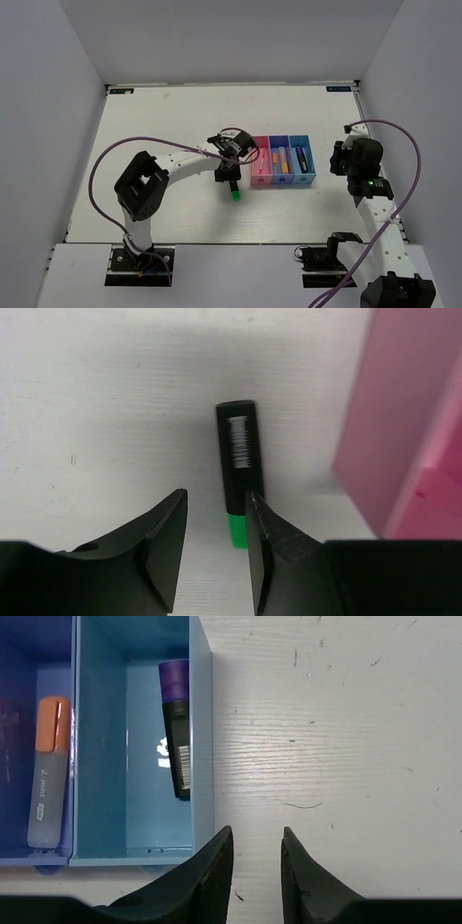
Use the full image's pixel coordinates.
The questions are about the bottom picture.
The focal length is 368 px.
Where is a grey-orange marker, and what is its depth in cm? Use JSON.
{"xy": [49, 784], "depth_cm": 27.7}
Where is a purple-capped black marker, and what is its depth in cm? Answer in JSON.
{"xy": [175, 733], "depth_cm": 27.4}
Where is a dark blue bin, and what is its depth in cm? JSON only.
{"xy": [0, 677], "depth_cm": 25.8}
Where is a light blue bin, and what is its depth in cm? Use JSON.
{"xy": [123, 798], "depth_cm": 28.3}
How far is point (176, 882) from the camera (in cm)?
9.1
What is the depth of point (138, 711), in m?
0.29
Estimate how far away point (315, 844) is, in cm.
28.3
